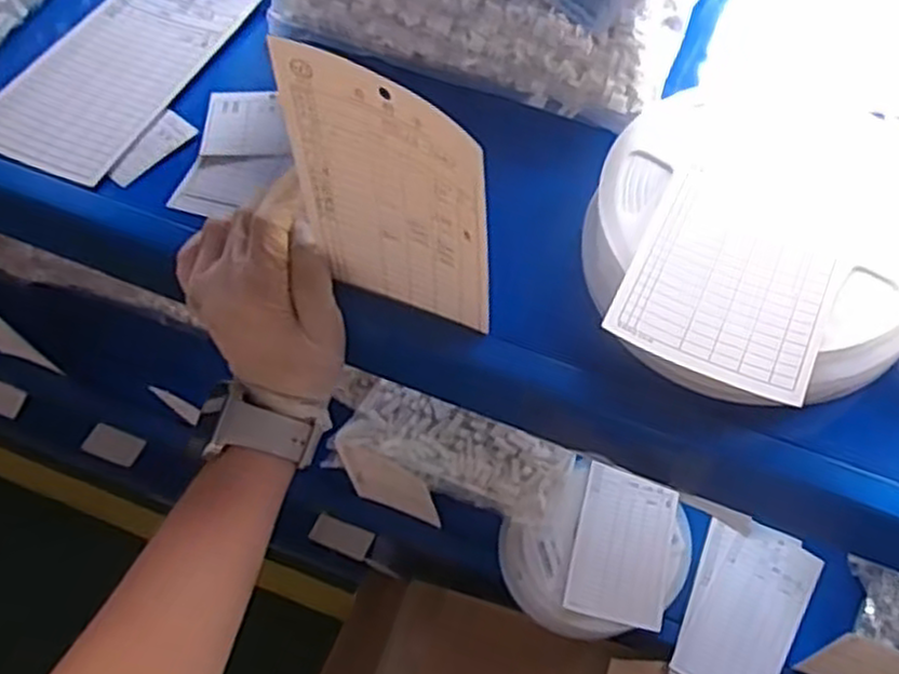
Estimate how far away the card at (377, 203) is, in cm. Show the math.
Edge pixels: (269, 37), (486, 332)
Physical span: about 16.2 cm
Span in pixels = sqrt((486 - 269)^2 + (332 - 37)^2) = 366 px
Focal length: about 780 px
Distance = focal length * physical span / span in pixels = 780 * 16.2 / 366 = 34.5 cm
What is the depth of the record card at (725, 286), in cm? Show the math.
Edge pixels: (628, 265), (822, 343)
Physical span: about 10.2 cm
Span in pixels = sqrt((822 - 628)^2 + (343 - 265)^2) = 209 px
Distance = focal length * physical span / span in pixels = 780 * 10.2 / 209 = 38.1 cm
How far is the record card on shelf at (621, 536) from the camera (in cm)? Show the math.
Edge pixels: (642, 478), (612, 623)
Physical span: about 14.6 cm
Span in pixels = sqrt((642 - 612)^2 + (623 - 478)^2) = 148 px
Distance = focal length * physical span / span in pixels = 780 * 14.6 / 148 = 76.9 cm
